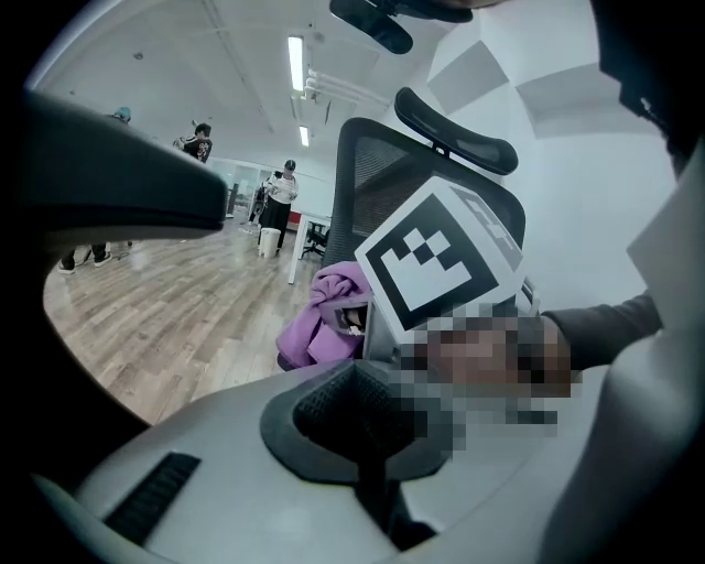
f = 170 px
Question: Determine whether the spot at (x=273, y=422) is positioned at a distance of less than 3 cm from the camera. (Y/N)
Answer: N

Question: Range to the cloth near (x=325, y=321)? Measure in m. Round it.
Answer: 0.19 m

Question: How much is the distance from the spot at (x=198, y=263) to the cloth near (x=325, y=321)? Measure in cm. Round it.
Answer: 205 cm

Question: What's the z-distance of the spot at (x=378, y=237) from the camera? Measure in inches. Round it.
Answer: 4 in

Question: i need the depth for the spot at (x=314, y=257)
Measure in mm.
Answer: 3193 mm

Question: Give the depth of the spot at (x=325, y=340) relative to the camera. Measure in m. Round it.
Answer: 0.19 m

